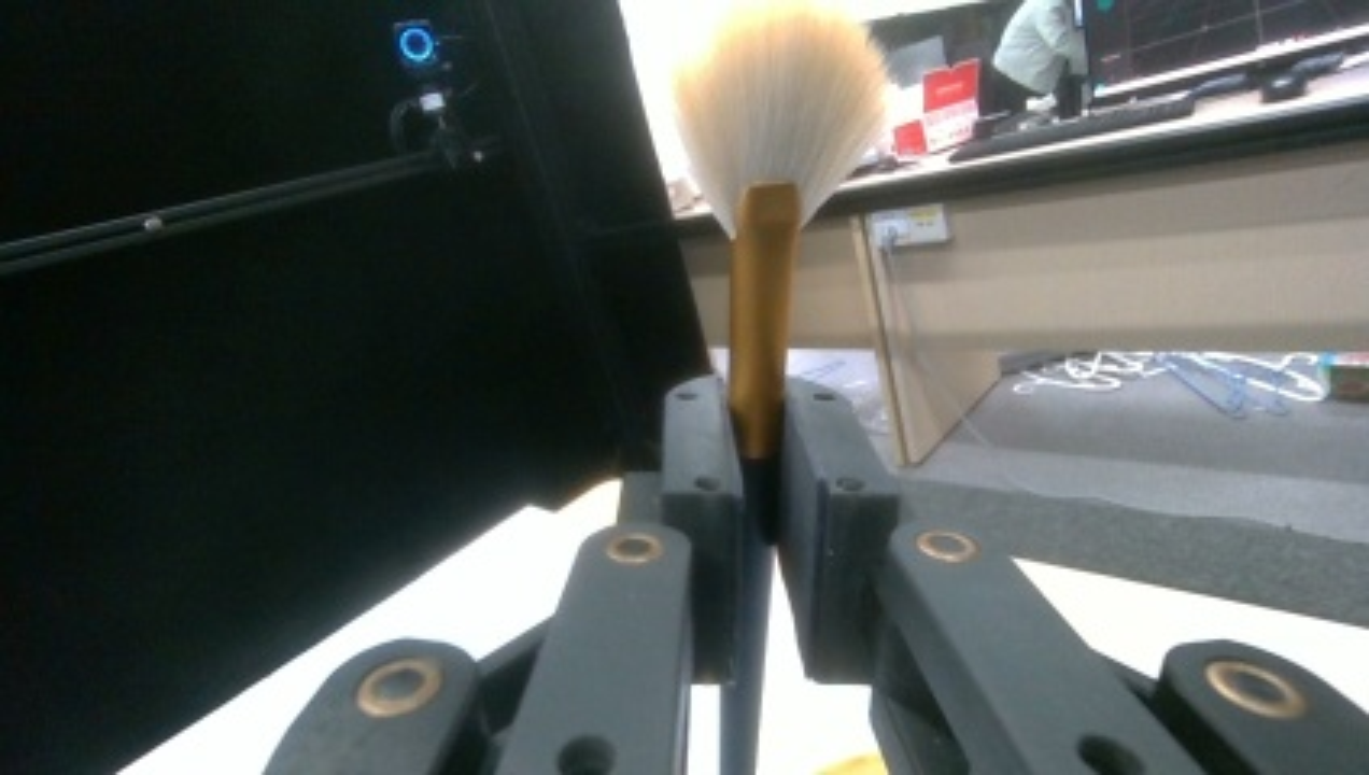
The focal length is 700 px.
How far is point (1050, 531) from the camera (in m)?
1.44
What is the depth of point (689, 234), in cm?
133.5
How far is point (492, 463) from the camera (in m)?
1.42
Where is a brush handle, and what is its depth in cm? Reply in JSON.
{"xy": [766, 208], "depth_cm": 8.7}
